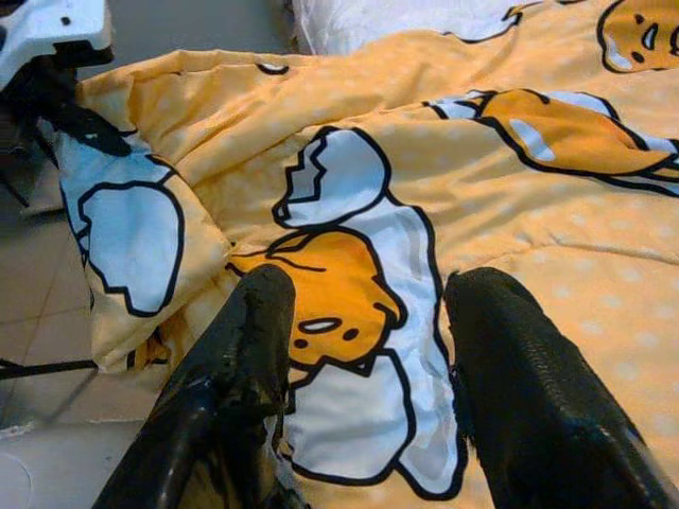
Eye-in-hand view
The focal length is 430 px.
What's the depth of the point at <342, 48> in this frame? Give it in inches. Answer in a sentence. The point at <342, 48> sits about 27.2 inches away.
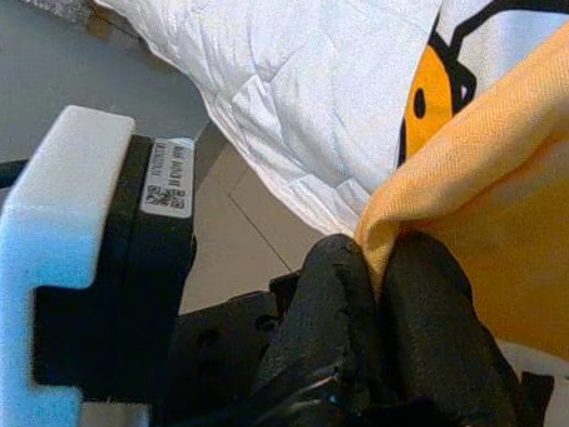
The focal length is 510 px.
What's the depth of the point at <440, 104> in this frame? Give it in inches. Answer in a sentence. The point at <440, 104> sits about 8.3 inches away.
